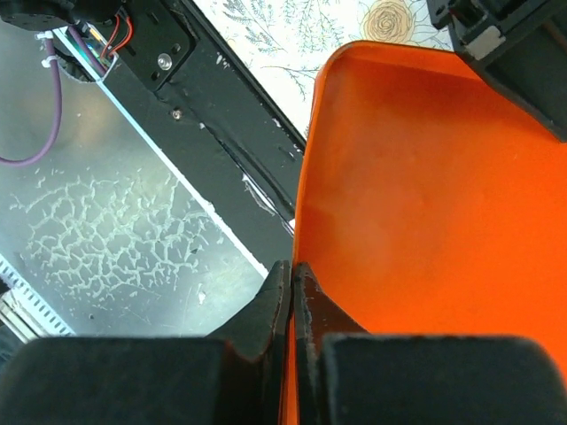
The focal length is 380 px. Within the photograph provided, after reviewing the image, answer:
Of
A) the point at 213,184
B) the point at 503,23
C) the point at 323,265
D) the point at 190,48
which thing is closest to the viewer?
the point at 503,23

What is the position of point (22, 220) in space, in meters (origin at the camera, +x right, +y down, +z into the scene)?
(-0.355, 0.012, 0.528)

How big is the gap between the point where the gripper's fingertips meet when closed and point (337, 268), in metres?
0.026

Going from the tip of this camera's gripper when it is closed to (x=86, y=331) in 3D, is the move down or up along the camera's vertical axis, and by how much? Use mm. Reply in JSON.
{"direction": "down", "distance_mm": 156}

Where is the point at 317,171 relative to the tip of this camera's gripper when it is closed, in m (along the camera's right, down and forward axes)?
(0.010, -0.037, 0.008)

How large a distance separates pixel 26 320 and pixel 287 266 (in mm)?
656

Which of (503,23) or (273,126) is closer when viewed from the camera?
(503,23)

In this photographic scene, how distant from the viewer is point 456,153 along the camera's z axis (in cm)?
16.2

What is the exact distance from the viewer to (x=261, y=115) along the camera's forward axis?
14.35 inches

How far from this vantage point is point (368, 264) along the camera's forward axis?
167mm

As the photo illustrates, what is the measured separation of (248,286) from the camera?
44.0cm

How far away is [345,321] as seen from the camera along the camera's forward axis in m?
0.085

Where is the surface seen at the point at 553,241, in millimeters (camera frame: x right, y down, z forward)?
(128, 14, 176)

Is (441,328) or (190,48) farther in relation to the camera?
(190,48)

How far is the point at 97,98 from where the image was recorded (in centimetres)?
41.7

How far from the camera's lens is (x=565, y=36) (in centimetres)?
12.9

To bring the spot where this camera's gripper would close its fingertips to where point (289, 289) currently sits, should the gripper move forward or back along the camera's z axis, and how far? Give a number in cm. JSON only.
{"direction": "back", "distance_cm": 4.1}

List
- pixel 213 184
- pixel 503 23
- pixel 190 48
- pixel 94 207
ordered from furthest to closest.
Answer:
pixel 94 207
pixel 213 184
pixel 190 48
pixel 503 23

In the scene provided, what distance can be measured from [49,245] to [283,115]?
15.26 inches

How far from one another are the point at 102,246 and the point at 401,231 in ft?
1.428

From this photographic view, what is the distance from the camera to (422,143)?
16.0 centimetres

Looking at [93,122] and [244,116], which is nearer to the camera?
[244,116]

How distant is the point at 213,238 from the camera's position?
43.2 centimetres

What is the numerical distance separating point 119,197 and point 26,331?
35.2cm

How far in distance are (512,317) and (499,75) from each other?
11.4 centimetres

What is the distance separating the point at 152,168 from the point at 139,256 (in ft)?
0.397

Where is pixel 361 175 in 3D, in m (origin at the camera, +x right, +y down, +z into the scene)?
(0.032, -0.015, 0.160)
